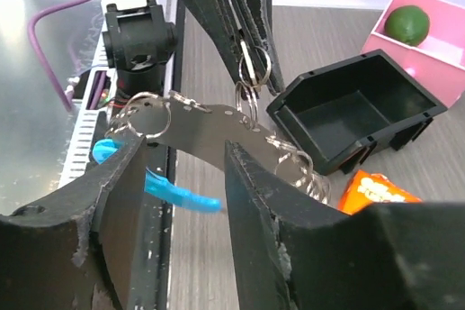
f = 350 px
**To land on the black bin located at 347,110, should the orange packet move up or down on screen? Return JSON.**
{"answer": "up"}

**In the frame, are the gripper jaws left or right of the black bin located at 347,110? Return JSON.**
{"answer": "left"}

**State which way the orange packet must move sideways for it to be horizontally centred in the photo. Return JSON.**
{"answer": "left"}

